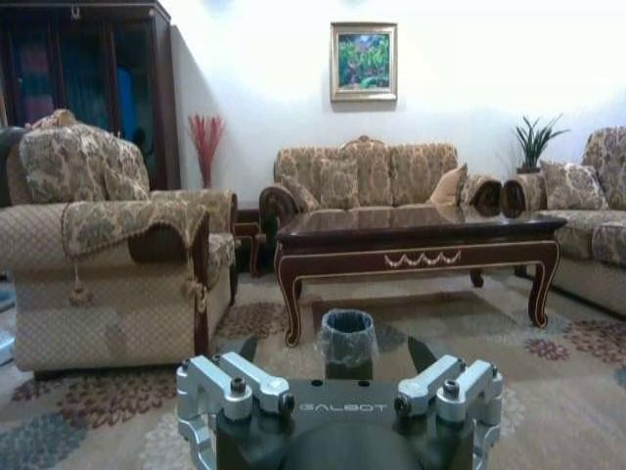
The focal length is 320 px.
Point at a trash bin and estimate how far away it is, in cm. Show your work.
Position in the image: (348, 339)
Endpoints: (320, 344), (377, 344)
Apparent size = 377 - 320 = 57 px
Physical size ≈ 23.3 cm
Distance from the camera = focal length × physical size / apparent size = 320 × 23.3 / 57 = 130.8 cm
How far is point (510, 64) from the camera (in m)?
3.62
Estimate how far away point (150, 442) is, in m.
1.18
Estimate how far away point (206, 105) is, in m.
3.54
